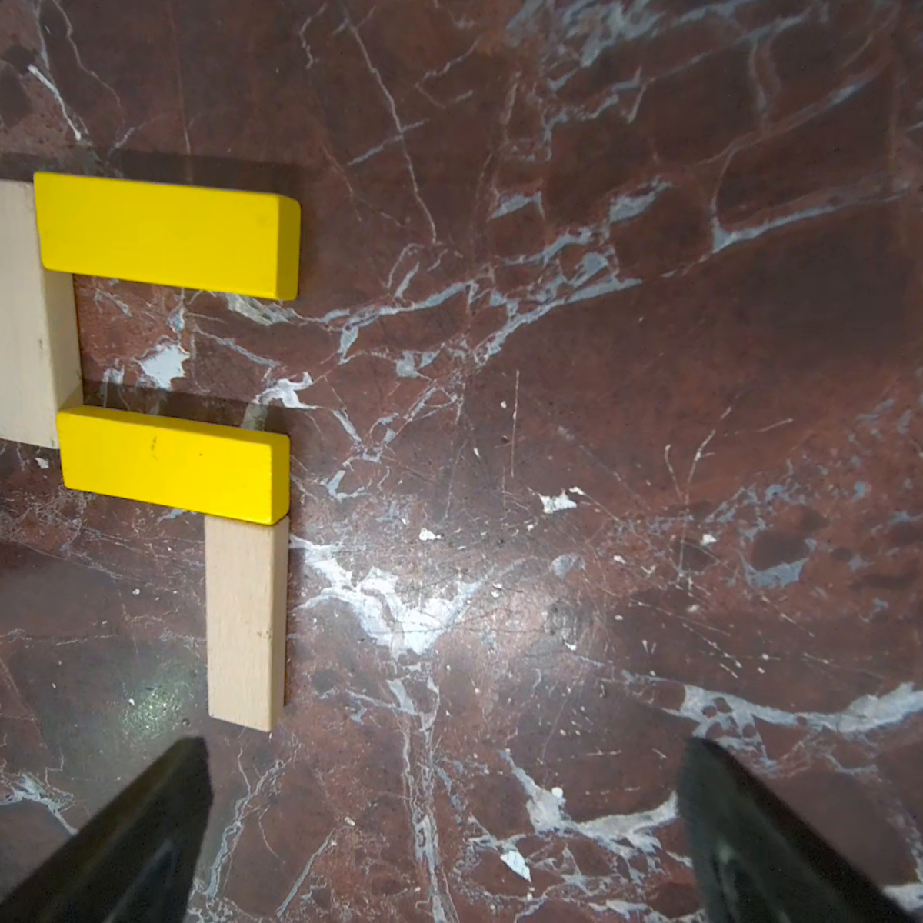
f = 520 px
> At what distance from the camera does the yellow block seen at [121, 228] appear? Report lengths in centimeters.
17.5cm
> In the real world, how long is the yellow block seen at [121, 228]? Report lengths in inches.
3.7in
